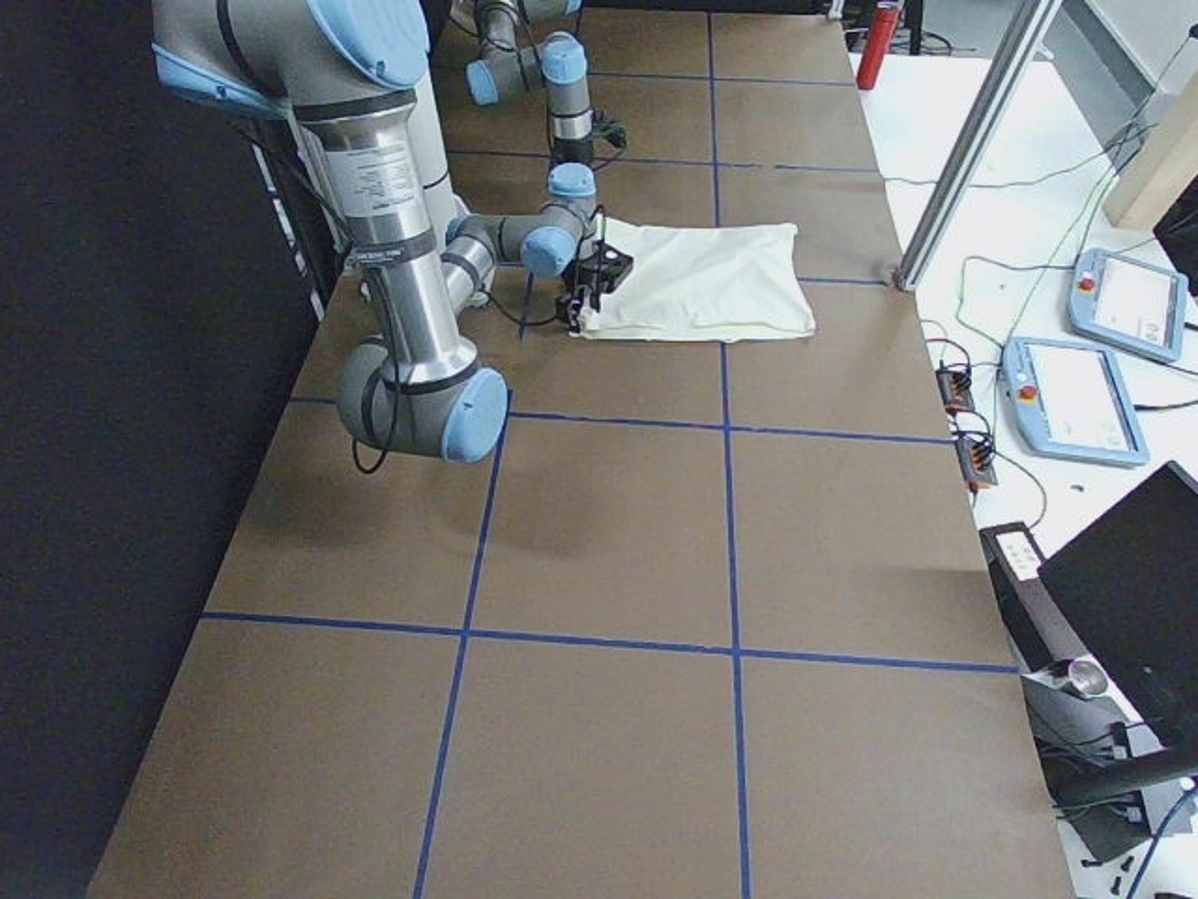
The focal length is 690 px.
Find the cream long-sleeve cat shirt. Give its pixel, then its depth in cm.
(686, 280), 145.0 cm
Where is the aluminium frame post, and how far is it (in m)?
(1026, 32), 1.017 m
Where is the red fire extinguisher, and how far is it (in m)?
(882, 29), 1.956 m
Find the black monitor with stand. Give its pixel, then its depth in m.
(1127, 583), 0.867 m
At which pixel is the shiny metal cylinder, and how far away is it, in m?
(1084, 677), 1.063 m
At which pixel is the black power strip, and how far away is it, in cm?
(976, 452), 128.5 cm
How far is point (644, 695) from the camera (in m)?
0.971
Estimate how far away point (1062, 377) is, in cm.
141.5
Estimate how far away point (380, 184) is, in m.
0.672
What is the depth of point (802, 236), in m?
1.530
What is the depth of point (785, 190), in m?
1.635
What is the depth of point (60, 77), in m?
0.748
